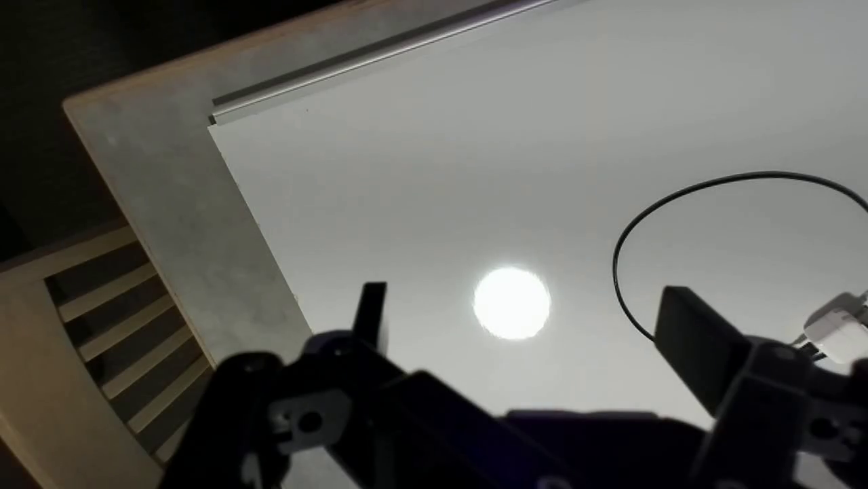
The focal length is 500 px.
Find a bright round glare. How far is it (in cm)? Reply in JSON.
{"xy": [510, 296], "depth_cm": 57.8}
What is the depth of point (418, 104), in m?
0.493
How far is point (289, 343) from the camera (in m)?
0.652
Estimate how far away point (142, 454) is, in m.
0.744
